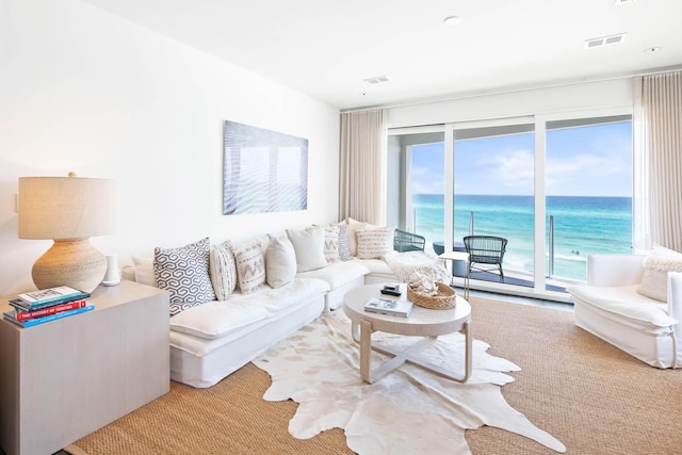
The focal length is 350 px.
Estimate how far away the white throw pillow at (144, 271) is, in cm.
256.1
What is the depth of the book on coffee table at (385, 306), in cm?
237.9
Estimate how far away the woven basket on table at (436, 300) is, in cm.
244.9
